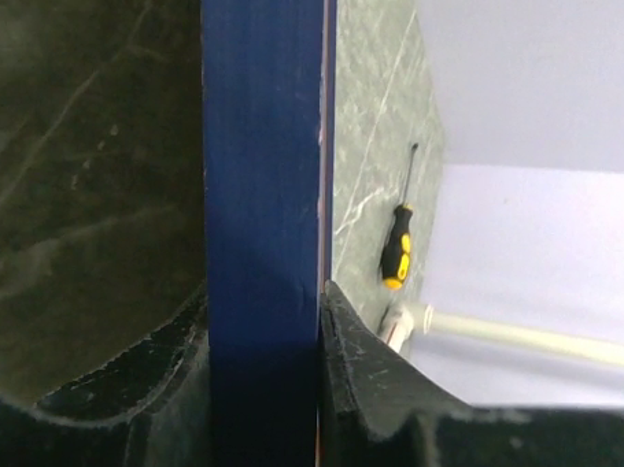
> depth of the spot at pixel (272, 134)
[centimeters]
Approx. 9.3 cm
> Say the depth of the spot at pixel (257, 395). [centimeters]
Approx. 10.3 cm
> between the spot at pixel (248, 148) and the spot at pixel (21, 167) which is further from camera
The spot at pixel (21, 167)
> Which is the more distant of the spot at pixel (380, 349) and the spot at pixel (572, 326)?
The spot at pixel (572, 326)
